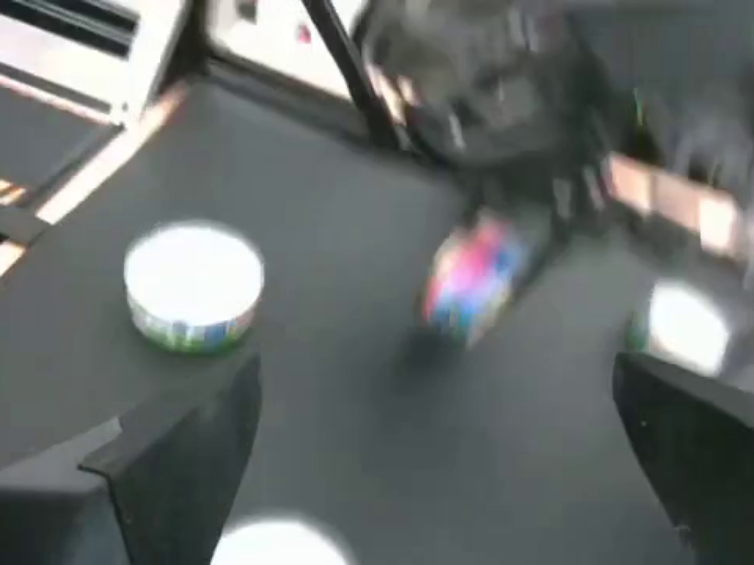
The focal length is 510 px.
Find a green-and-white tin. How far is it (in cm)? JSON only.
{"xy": [192, 261], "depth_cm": 33.2}
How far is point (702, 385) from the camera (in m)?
0.088
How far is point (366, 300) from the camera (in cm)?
40.7
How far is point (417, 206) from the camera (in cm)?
51.6
